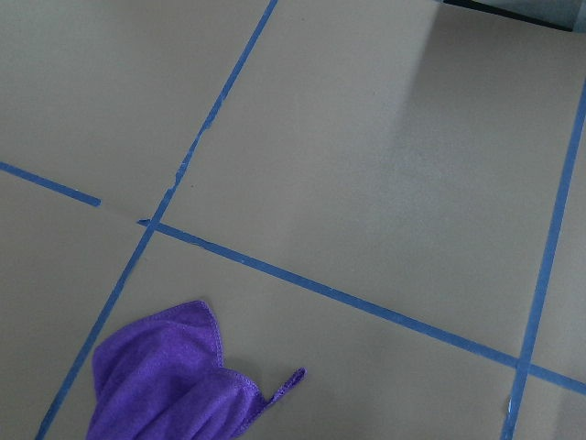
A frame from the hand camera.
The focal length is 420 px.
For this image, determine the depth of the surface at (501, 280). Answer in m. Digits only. 0.414
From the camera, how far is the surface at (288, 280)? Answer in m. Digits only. 0.433
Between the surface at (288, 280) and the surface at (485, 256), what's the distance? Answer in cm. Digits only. 19.9
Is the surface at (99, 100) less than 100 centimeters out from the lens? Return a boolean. true
